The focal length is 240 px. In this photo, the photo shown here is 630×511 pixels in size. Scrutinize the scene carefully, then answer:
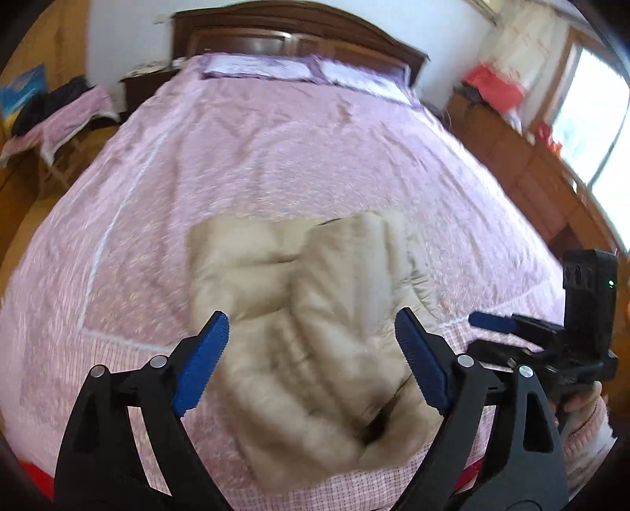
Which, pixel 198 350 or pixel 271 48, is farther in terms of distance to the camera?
pixel 271 48

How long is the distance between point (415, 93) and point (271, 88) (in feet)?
4.267

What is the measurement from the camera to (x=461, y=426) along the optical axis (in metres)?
0.041

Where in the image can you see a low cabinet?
(531, 177)

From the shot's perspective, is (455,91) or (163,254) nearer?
(163,254)

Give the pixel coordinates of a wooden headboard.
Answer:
[299,35]

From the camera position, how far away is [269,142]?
0.547 m

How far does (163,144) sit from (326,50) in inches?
58.04

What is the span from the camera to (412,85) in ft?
5.155

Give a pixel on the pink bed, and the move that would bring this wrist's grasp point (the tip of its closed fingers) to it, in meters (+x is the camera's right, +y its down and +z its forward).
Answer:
(275, 157), offset (-0.082, -0.249, 0.374)

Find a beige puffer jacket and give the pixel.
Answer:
[310,314]

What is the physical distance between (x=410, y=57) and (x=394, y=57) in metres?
0.160

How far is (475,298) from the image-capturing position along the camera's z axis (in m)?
0.361

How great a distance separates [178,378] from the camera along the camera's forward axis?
6.2cm

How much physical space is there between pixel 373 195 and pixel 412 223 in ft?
0.338

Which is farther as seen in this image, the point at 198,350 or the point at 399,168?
the point at 399,168

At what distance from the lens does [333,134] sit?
0.651m

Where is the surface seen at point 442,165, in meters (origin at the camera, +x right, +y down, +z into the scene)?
(0.476, -0.317, 0.737)

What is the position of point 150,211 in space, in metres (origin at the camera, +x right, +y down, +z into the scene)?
(-0.273, -0.068, 0.334)

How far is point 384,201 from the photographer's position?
490 mm

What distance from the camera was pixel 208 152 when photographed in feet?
1.566
